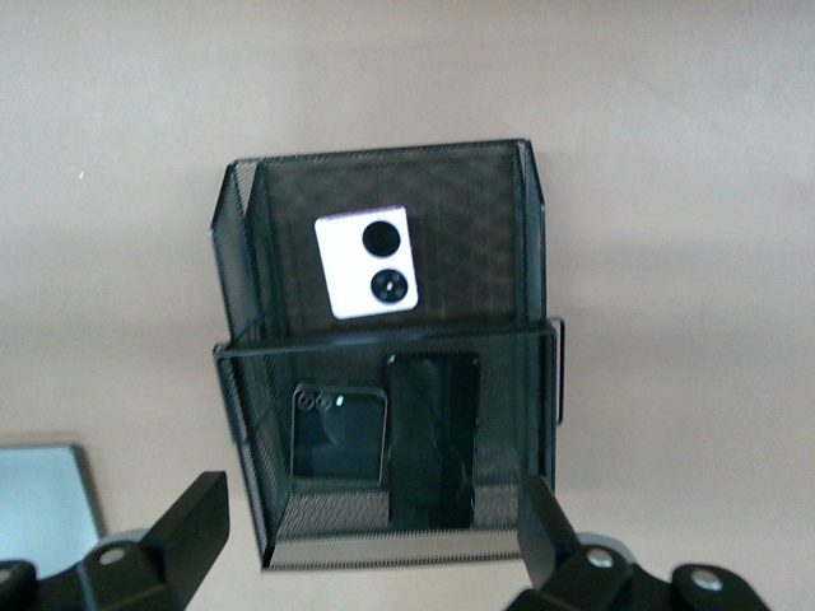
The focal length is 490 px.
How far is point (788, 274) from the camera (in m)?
0.483
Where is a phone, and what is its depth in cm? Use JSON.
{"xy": [431, 387], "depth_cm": 37.7}
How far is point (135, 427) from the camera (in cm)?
54.7
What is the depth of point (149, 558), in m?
0.111
